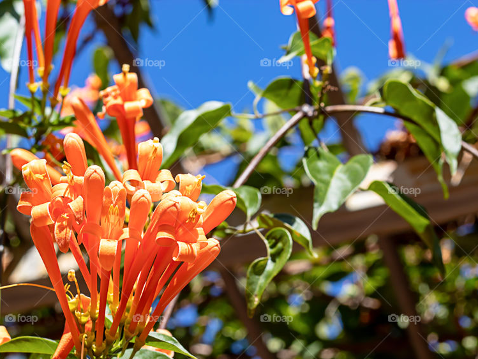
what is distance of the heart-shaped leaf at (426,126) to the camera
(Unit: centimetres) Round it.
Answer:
Roughly 42 cm.
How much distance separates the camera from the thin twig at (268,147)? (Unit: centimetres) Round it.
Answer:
Approximately 42 cm.
